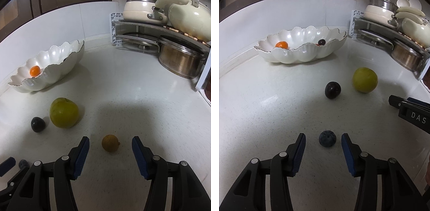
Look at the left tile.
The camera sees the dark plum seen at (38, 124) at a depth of 14.8 centimeters.
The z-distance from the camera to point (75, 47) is 31.2 centimeters.
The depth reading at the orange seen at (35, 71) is 28.5 centimeters.
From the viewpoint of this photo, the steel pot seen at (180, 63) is 20.1 centimeters away.
